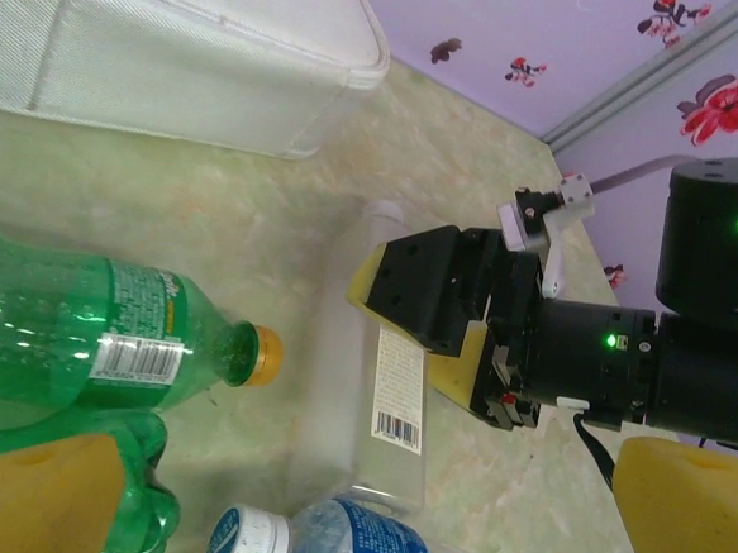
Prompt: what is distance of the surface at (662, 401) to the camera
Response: 21.2cm

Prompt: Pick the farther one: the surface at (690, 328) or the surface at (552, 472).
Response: the surface at (552, 472)

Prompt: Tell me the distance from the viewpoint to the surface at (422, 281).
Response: 23.5cm

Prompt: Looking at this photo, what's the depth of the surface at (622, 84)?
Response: 74.8cm

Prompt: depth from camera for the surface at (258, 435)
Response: 25.7cm

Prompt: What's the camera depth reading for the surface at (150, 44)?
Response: 23.2cm

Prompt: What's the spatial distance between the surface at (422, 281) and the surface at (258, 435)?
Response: 11.7cm

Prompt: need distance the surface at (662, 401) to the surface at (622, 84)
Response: 68.6cm

